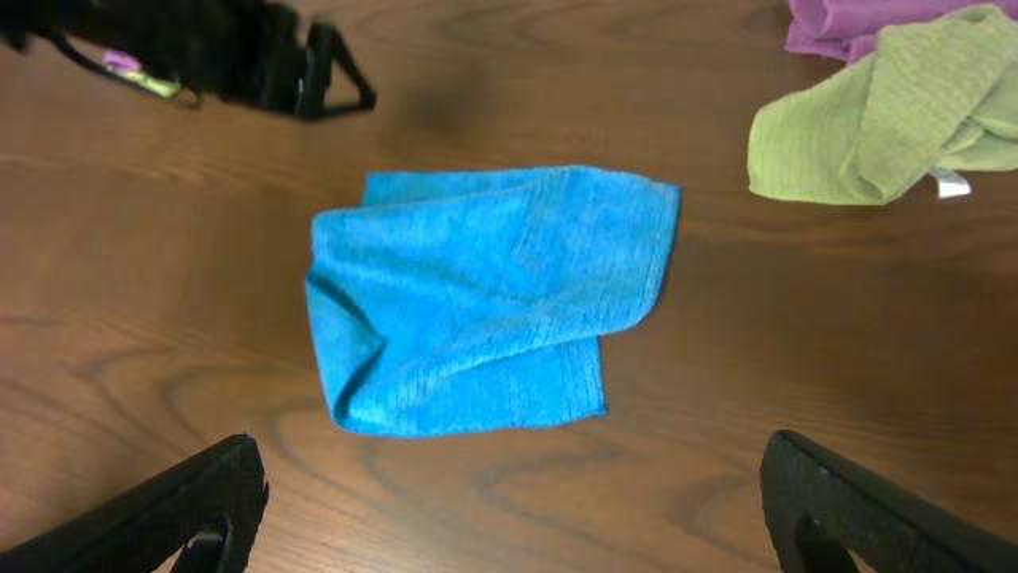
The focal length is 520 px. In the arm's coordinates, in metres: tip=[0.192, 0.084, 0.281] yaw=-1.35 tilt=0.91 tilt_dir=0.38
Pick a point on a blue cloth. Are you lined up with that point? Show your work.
Blue cloth: pixel (485, 268)
Going straight down, the gripper lands at: (590, 525)
Offset right in the picture ≈ -0.077 m
Offset up in the picture ≈ 0.203 m
Picture right, in the arm's axes = (cos(yaw), sin(yaw)) = (cos(-1.35), sin(-1.35)) = (0.219, -0.976)
Picture up, in the arm's axes = (-sin(yaw), cos(yaw)) = (0.976, 0.219)
Move = offset right × picture right + offset up × picture up = -0.077 × (0.219, -0.976) + 0.203 × (0.976, 0.219) = (0.181, 0.120) m
New position = tip + move = (0.192, 0.084) + (0.181, 0.120) = (0.373, 0.204) m
Length of the move = √(0.181² + 0.120²) = 0.217 m
Lined up (within 0.02 m)? 0.217 ≥ 0.02, so no
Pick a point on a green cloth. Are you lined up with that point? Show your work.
Green cloth: pixel (913, 112)
Going straight down, the gripper lands at: (590, 525)
Offset right in the picture ≈ 0.259 m
Offset up in the picture ≈ 0.278 m
Picture right, in the arm's axes = (cos(yaw), sin(yaw)) = (cos(-1.35), sin(-1.35)) = (0.219, -0.976)
Picture up, in the arm's axes = (-sin(yaw), cos(yaw)) = (0.976, 0.219)
Move = offset right × picture right + offset up × picture up = 0.259 × (0.219, -0.976) + 0.278 × (0.976, 0.219) = (0.328, -0.192) m
New position = tip + move = (0.192, 0.084) + (0.328, -0.192) = (0.520, -0.108) m
Length of the move = √(0.328² + (-0.192)²) = 0.380 m
Lined up (within 0.02 m)? 0.380 ≥ 0.02, so no
